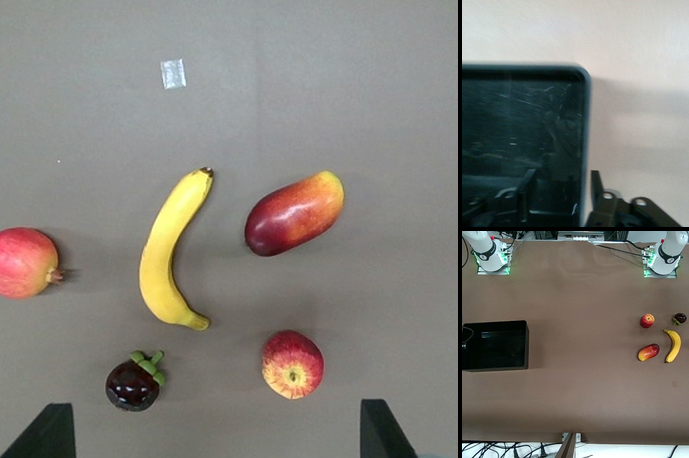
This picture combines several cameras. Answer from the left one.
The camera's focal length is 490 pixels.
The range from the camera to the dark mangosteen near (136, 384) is 55.3 cm.
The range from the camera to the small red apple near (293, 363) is 53.2 cm.
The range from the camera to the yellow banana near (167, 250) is 54.7 cm.
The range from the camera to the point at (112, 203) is 56.7 cm.
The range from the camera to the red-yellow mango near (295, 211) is 50.6 cm.
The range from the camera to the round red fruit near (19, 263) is 51.7 cm.
